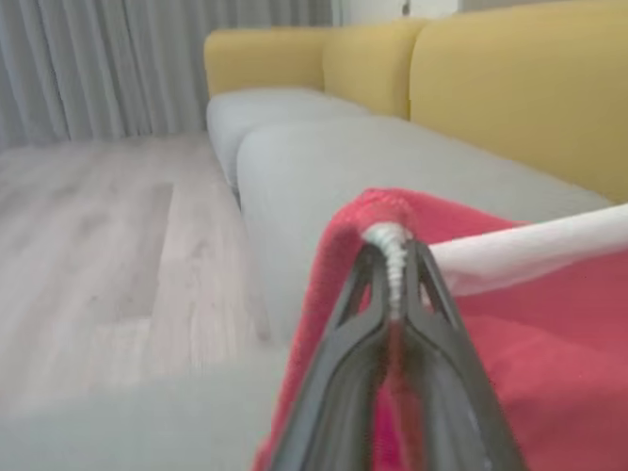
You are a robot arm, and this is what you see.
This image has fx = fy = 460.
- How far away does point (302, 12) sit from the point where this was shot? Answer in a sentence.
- The distance between the lens and point (302, 12) is 3.40 m.
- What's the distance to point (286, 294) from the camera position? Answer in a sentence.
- From the viewpoint of this photo, point (286, 294) is 0.65 m away.
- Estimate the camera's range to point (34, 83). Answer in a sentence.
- Point (34, 83) is at a depth of 3.22 m.
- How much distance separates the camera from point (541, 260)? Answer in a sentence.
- The camera sees point (541, 260) at a depth of 0.12 m.
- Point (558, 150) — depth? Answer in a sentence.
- Point (558, 150) sits 0.88 m from the camera.
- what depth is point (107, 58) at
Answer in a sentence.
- The distance between the camera and point (107, 58) comes out to 3.25 m.
